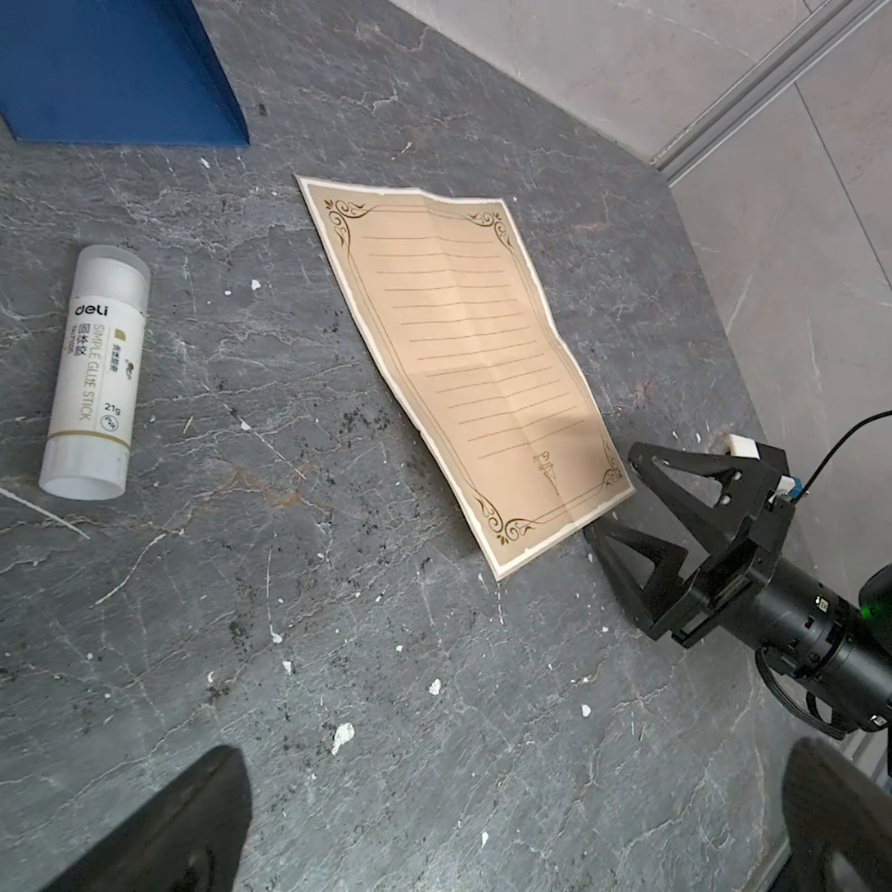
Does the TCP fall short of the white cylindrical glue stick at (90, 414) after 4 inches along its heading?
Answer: yes
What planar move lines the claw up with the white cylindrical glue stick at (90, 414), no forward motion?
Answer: 6.1 inches left and 0.5 inches up should do it.
